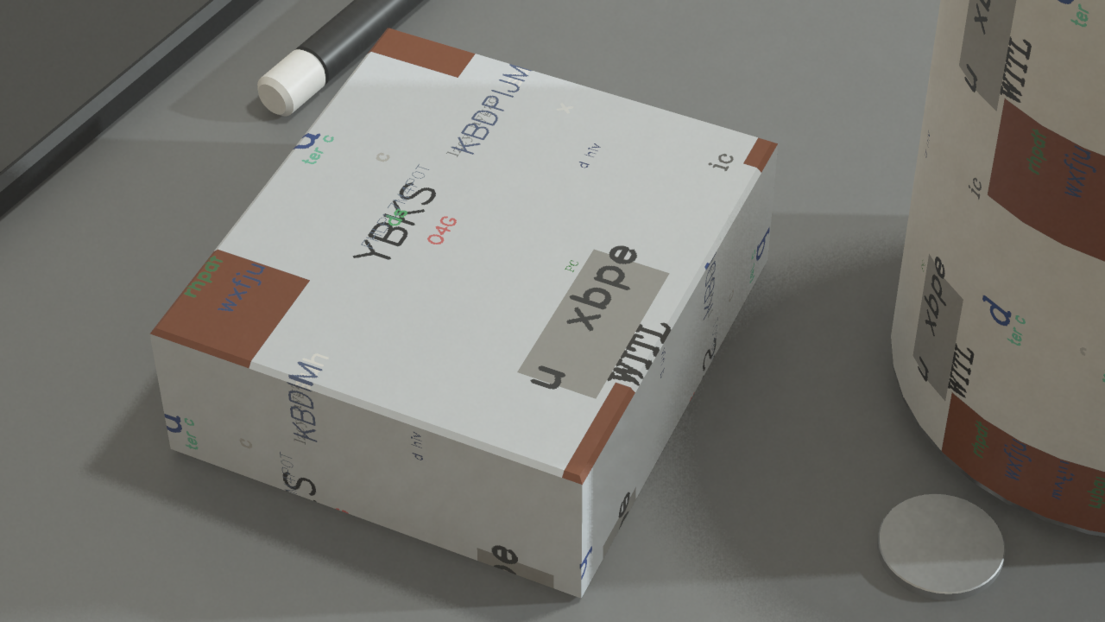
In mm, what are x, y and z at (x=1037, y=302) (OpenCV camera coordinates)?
(68, -1, 334)

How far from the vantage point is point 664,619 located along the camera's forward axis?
1.165ft

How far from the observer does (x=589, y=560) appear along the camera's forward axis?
35.4 cm

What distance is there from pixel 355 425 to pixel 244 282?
0.03 meters

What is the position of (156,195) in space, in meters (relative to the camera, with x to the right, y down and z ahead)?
(-0.069, -0.020, 0.418)

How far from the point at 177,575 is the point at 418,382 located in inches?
1.92

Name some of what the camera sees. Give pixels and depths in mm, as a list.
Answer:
- box [470, 306]: 360 mm

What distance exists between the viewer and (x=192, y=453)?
0.38 meters

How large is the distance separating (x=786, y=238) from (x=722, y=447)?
49 millimetres

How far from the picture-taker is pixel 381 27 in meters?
0.44

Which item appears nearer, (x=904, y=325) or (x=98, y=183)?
(x=904, y=325)

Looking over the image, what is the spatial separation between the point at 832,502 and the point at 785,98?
94mm

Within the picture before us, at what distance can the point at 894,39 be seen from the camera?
1.465 ft

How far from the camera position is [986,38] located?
0.32 metres

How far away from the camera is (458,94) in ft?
1.29

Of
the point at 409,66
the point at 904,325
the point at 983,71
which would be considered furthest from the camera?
the point at 409,66

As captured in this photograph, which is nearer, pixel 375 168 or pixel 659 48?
pixel 375 168

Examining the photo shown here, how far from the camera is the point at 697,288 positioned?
0.37m
